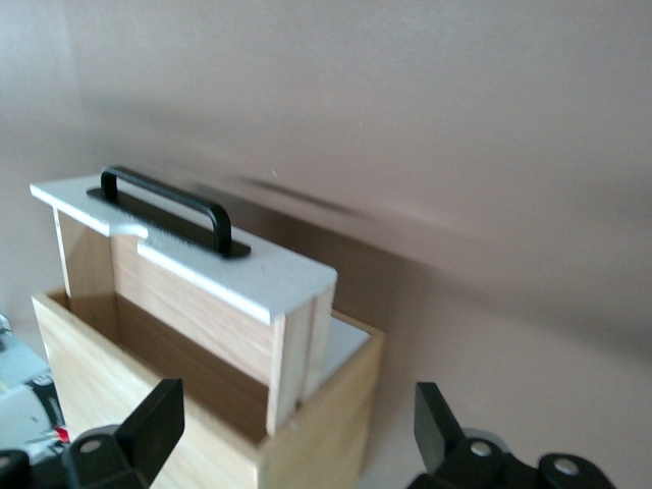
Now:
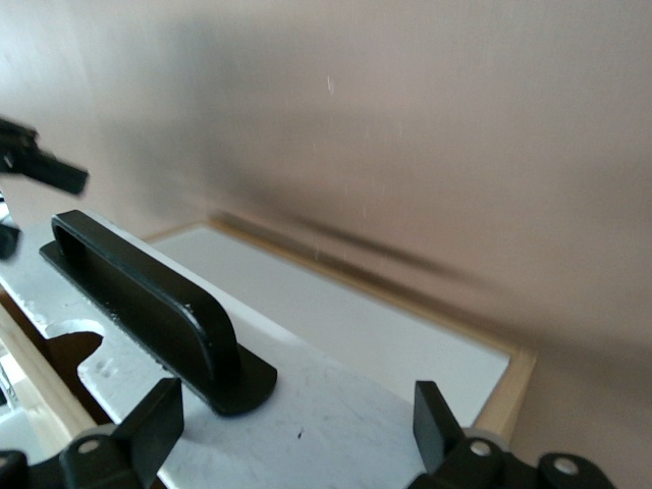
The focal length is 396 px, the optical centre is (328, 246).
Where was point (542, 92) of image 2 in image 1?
[377, 199]
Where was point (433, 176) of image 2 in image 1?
[330, 233]
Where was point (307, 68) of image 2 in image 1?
[261, 163]
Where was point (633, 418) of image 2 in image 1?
[427, 362]
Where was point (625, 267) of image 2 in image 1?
[416, 285]
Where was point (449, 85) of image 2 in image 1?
[337, 187]
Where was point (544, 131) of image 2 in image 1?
[379, 217]
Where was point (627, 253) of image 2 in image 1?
[416, 278]
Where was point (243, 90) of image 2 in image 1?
[219, 166]
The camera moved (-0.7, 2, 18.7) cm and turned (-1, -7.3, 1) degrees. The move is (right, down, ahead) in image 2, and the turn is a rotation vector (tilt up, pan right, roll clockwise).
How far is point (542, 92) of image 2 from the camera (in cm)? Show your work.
In image 1: (377, 199)
Lens distortion: small
With the camera's turn undone = (377, 199) rotated by (1, 7.3, -1) degrees = (429, 189)
Parallax in x = 429 - 542 = -113 px
Pixels from centre = 429 - 328 = 101 px
Depth = (focal length * move right - pixels from centre * move ahead) / parallax = (396 * (-0.7) - 101 * 18.7) / (-113) = (-277.2 - 1888.7) / (-113) = -2165.9 / (-113) = 19.2 cm
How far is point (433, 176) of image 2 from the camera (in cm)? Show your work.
In image 1: (330, 233)
Lens distortion: small
With the camera's turn undone = (330, 233) rotated by (1, 7.3, -1) degrees = (380, 225)
Parallax in x = 380 - 433 = -53 px
Pixels from centre = 380 - 328 = 52 px
Depth = (focal length * move right - pixels from centre * move ahead) / parallax = (396 * (-0.7) - 52 * 18.7) / (-53) = (-277.2 - 972.4) / (-53) = -1249.6 / (-53) = 23.6 cm
